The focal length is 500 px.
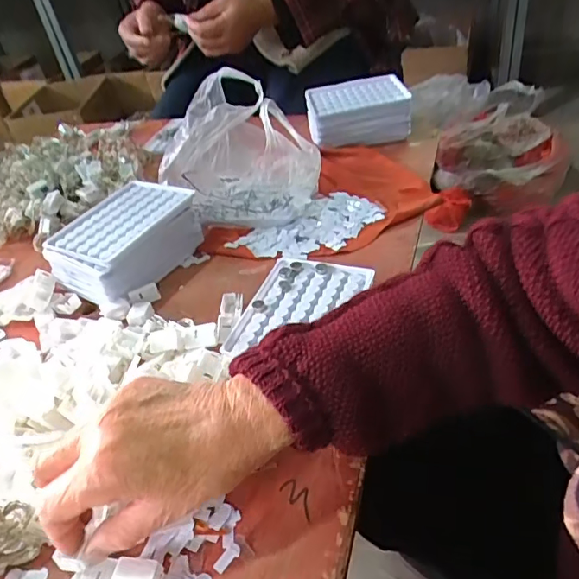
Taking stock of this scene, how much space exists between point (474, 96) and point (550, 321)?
1.521m

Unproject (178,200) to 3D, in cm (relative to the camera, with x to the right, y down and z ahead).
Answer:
(-11.5, -9.2, 51.7)

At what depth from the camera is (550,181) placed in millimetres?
1406

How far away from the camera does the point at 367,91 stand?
714 millimetres

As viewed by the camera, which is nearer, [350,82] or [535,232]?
[535,232]

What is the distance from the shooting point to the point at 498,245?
0.316 meters

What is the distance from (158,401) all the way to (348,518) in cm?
13.3

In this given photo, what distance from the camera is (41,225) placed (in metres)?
0.602

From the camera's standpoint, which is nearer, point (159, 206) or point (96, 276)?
point (96, 276)

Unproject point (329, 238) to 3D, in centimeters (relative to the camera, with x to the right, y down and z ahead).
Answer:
(4.3, -5.4, 53.1)

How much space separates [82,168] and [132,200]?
17.4 centimetres

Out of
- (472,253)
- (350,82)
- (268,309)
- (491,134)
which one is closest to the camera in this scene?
(472,253)

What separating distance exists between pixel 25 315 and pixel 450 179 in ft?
4.291

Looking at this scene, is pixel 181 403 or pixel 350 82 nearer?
pixel 181 403

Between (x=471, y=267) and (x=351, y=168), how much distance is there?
14.83 inches

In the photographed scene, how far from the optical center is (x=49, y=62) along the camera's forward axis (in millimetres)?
2384

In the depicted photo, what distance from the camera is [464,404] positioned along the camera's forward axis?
0.324 metres

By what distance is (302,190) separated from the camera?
55.2 cm

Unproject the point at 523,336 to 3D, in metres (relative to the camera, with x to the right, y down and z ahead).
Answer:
(0.141, 0.028, 0.301)

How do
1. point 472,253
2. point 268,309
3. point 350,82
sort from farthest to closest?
point 350,82 → point 268,309 → point 472,253

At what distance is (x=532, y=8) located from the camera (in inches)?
66.48

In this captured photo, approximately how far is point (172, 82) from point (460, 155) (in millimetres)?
825

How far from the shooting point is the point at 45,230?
23.40 inches
